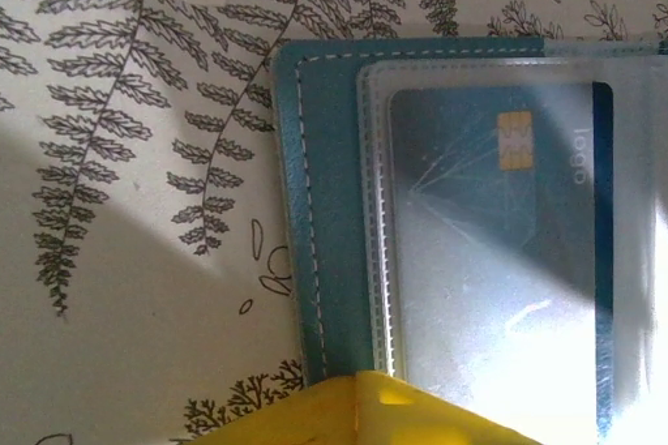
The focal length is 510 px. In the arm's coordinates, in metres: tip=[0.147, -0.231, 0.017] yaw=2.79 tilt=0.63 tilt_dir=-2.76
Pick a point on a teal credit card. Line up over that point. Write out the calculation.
Teal credit card: pixel (501, 199)
Going straight down, the gripper lands at: (346, 391)
Offset right in the picture: about 0.027 m
Offset up in the picture: about 0.036 m
Picture right, in the arm's axes = (cos(yaw), sin(yaw)) = (cos(2.79), sin(2.79)) = (-0.939, 0.344)
Picture up, in the arm's axes = (-sin(yaw), cos(yaw)) = (-0.344, -0.939)
Move = offset right * picture right + offset up * picture up = 0.027 * (-0.939, 0.344) + 0.036 * (-0.344, -0.939) = (-0.038, -0.025) m
Target = tip + move = (0.147, -0.231) + (-0.038, -0.025) = (0.109, -0.256) m
Length of the move = sqrt((-0.038)^2 + (-0.025)^2) = 0.045 m
Lined up before moving (within 0.02 m)? 0.045 >= 0.02, so no
